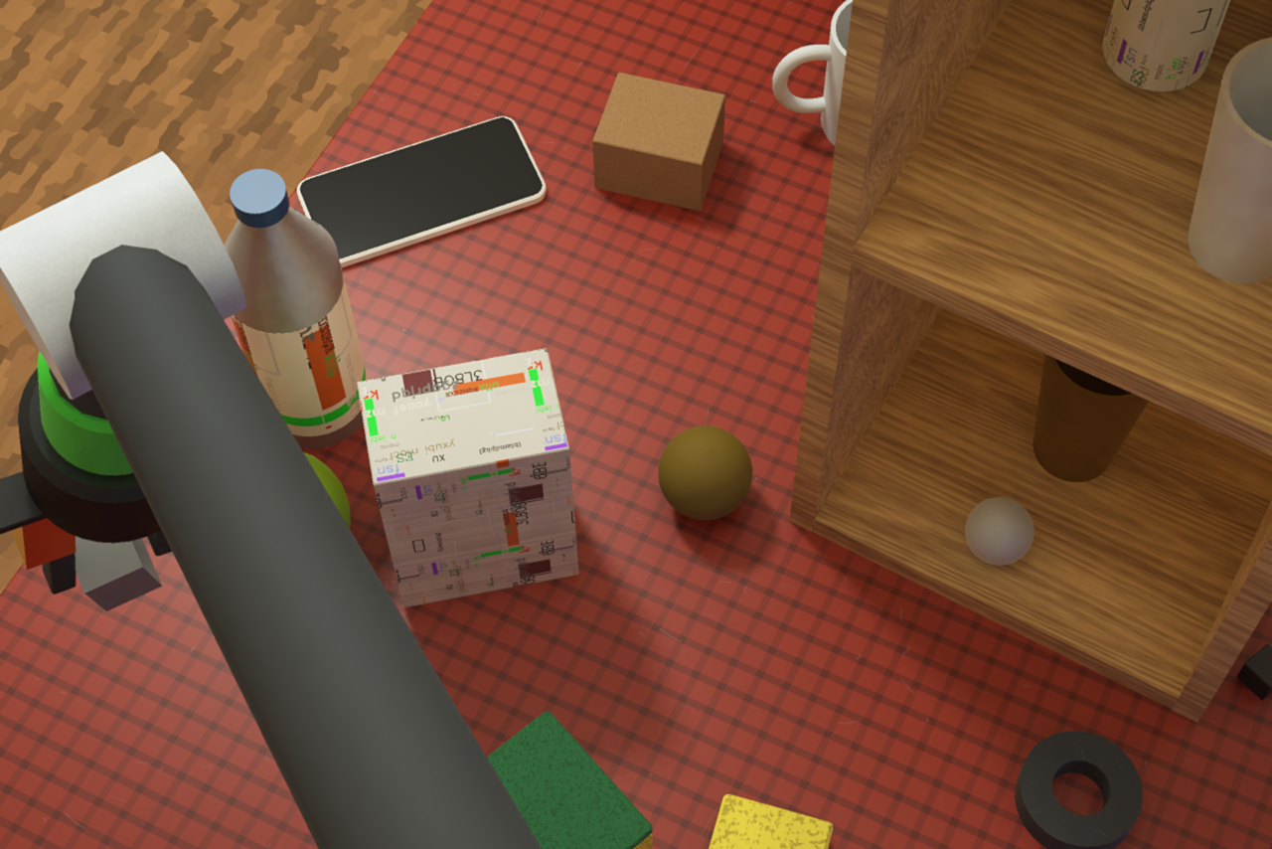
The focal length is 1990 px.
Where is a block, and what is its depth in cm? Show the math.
Position in the image: (114, 571)
Edge pixels: (78, 579), (147, 549)
Apparent size = sqrt((147 - 78)^2 + (579 - 549)^2) = 75 px
True size ≈ 3.3 cm
Distance from the camera = focal length * true size / apparent size = 1990 * 3.3 / 75 = 87.6 cm
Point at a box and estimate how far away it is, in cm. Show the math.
Position in the image: (659, 141)
Edge pixels: (597, 127), (719, 154)
Apparent size = sqrt((719 - 597)^2 + (154 - 127)^2) = 125 px
True size ≈ 8.2 cm
Distance from the camera = focal length * true size / apparent size = 1990 * 8.2 / 125 = 130.5 cm
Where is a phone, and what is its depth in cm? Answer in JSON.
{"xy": [423, 190], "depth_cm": 133.0}
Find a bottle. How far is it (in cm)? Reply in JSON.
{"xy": [295, 312], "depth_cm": 111.2}
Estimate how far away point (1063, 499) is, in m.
1.196
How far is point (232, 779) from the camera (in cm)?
112.6
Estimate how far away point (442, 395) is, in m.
1.080
